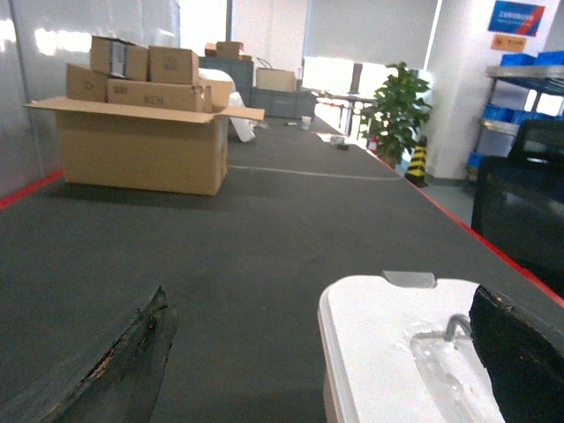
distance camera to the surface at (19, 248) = 730 millimetres
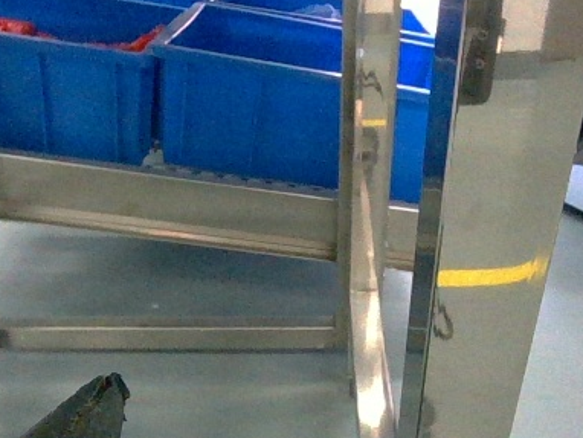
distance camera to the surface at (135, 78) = 845 millimetres
